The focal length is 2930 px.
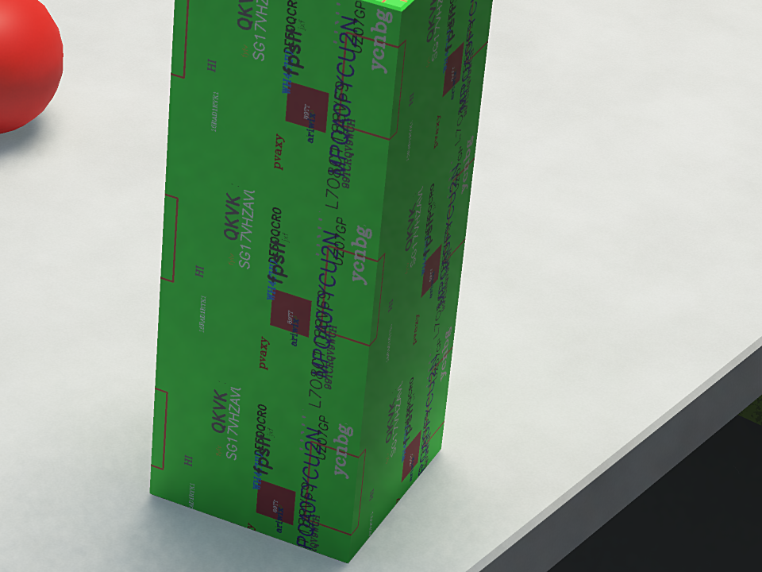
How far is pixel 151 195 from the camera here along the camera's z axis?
3.747 feet

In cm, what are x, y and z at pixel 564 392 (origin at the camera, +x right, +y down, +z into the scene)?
(6.6, 3.8, 104.9)

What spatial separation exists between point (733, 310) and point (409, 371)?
0.197 meters

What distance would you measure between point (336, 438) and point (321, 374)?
0.023 m

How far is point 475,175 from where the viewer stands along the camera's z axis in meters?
1.176

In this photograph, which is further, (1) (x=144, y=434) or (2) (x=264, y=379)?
(1) (x=144, y=434)

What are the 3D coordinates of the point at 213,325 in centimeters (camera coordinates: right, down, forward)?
(-5.3, 1.2, 93.1)

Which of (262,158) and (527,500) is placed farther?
(527,500)

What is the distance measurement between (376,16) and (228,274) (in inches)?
4.37

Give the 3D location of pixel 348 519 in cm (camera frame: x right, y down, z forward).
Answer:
(-1.1, 7.5, 94.5)

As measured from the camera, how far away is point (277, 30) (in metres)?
0.868

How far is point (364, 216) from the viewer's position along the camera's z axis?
2.907 feet

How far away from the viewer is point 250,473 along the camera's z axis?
0.953m

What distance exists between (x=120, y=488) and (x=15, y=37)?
0.235 m

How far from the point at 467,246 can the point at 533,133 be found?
0.323 ft

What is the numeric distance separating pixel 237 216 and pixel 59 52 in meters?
0.274

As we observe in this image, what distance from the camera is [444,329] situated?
3.197ft

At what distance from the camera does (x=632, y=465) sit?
103.2 cm

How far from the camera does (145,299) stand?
1078 millimetres

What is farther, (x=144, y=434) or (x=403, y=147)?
(x=144, y=434)

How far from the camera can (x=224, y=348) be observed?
3.063 feet
